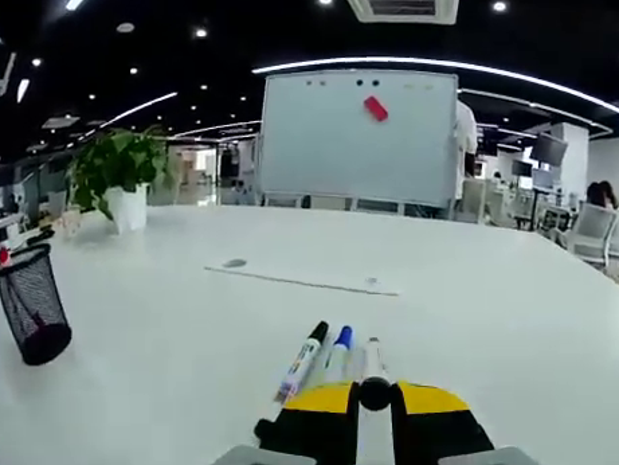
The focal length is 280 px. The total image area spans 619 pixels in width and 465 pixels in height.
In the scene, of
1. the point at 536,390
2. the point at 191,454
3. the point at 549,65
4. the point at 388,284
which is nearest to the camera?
the point at 191,454

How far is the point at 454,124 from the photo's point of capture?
39.95 inches

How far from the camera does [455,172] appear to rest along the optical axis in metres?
1.056

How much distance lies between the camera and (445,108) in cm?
101.3

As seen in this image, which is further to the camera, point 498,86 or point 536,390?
point 498,86

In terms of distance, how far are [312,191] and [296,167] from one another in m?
0.140

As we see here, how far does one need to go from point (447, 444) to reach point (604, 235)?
285.4cm

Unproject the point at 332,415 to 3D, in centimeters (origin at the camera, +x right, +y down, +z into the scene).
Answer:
(0.5, 5.6, 7.4)

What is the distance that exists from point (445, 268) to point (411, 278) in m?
0.086

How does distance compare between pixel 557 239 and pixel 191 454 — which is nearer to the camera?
pixel 191 454

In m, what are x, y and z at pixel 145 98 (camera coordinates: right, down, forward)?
(-3.244, -2.556, 4.323)

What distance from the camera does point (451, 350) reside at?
8.30 inches

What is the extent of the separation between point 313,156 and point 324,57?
316.8 cm

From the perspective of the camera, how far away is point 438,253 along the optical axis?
50.3cm

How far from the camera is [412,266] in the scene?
1.396 feet

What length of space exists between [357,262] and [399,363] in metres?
0.254

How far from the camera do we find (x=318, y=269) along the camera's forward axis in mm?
419

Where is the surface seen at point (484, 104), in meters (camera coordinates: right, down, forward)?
(3.225, -2.627, 4.358)

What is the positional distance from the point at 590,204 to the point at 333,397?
2.721 meters

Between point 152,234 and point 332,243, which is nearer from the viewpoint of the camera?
point 332,243

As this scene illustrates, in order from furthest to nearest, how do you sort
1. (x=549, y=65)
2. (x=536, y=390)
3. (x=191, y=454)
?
1. (x=549, y=65)
2. (x=536, y=390)
3. (x=191, y=454)

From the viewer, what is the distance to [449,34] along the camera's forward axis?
97.90 inches

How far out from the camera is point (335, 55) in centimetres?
350.4
